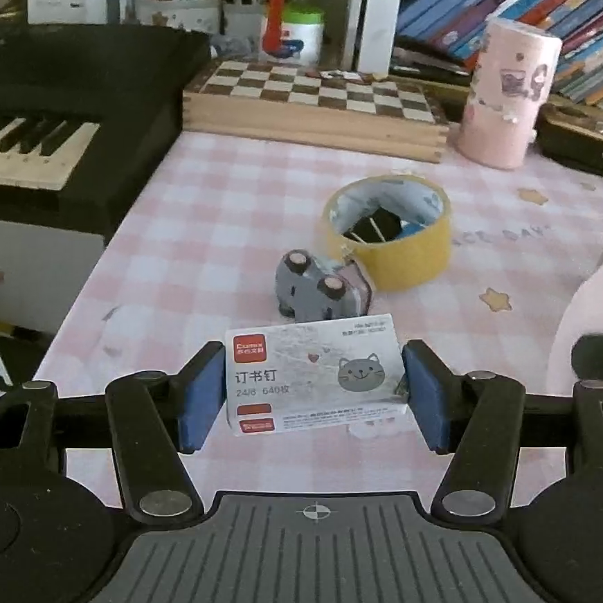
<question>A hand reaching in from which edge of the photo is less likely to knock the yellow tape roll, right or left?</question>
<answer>Left.</answer>
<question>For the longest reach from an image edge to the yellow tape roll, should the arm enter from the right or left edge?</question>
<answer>Left.</answer>
